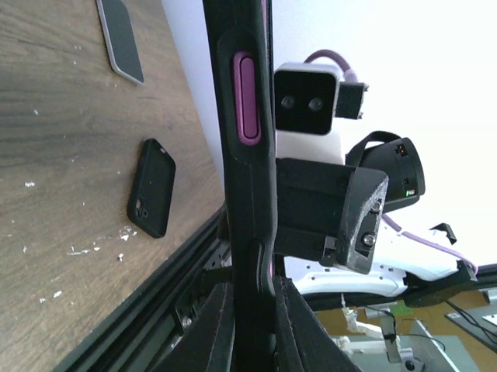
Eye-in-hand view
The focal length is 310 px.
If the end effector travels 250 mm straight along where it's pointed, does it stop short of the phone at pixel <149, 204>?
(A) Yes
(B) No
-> A
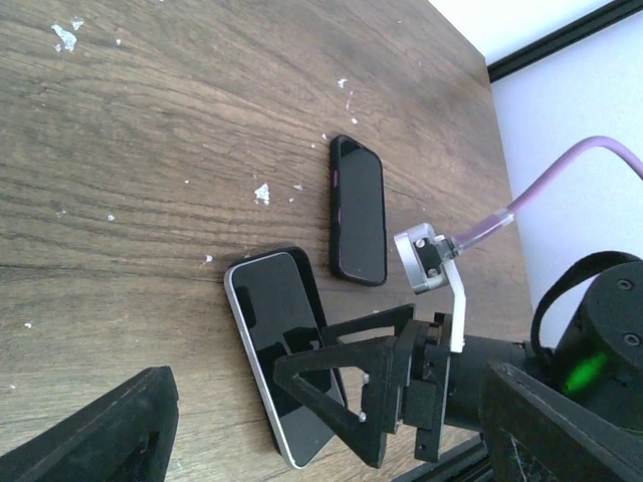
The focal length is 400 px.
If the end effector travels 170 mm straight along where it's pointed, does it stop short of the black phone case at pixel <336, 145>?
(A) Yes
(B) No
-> A
